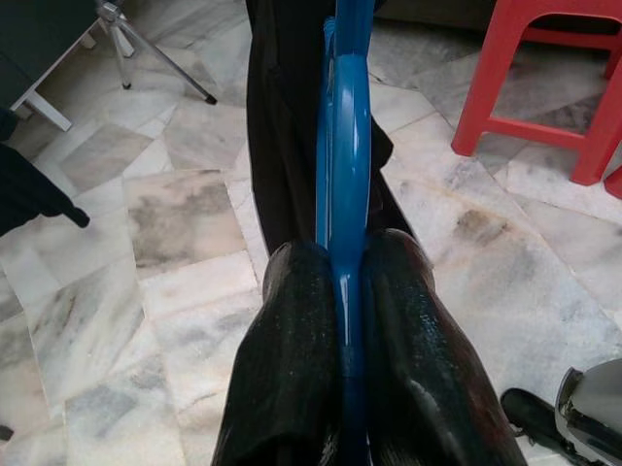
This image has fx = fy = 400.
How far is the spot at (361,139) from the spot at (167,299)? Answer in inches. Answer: 40.2
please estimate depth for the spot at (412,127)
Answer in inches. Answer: 43.4
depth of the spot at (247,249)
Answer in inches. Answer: 40.4
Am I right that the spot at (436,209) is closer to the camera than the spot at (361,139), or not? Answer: no
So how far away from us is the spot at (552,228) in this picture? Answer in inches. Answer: 35.3
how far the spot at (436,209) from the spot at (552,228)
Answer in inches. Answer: 10.1
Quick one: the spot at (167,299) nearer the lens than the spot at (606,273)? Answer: no
